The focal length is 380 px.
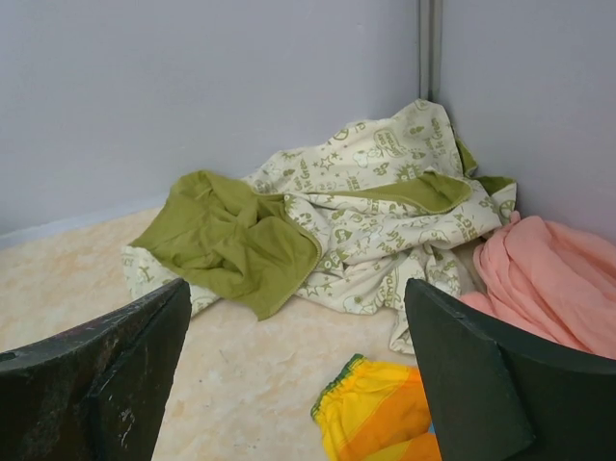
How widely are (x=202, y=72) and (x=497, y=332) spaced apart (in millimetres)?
648

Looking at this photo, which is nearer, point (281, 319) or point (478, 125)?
point (281, 319)

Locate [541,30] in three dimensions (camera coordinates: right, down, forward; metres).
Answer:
(0.242, -0.208, 0.388)

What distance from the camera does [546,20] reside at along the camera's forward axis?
379 mm

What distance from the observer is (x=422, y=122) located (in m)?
0.68

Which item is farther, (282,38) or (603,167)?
(282,38)

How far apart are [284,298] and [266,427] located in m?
0.16

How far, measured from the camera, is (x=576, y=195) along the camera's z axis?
402mm

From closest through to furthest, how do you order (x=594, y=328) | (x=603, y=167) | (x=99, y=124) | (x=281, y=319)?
(x=594, y=328) → (x=603, y=167) → (x=281, y=319) → (x=99, y=124)

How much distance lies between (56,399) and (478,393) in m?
0.09

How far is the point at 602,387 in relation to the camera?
0.05m

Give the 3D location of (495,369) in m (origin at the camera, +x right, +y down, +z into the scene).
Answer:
(0.040, 0.030, 0.080)

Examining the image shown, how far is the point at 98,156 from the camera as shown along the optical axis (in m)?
0.69

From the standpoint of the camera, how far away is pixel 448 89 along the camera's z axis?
0.64m

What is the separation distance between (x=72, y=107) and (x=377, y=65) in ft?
1.73

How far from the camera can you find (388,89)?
0.70m

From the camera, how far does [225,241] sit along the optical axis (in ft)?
1.78

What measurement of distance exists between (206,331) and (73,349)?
0.45m

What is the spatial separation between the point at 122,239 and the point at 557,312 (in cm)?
67.3

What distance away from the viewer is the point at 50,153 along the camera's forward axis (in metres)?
0.67

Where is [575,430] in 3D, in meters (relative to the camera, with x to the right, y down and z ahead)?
(0.043, 0.032, 0.059)

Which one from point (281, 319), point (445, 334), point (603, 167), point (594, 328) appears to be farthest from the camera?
point (281, 319)

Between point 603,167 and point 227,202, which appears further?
point 227,202
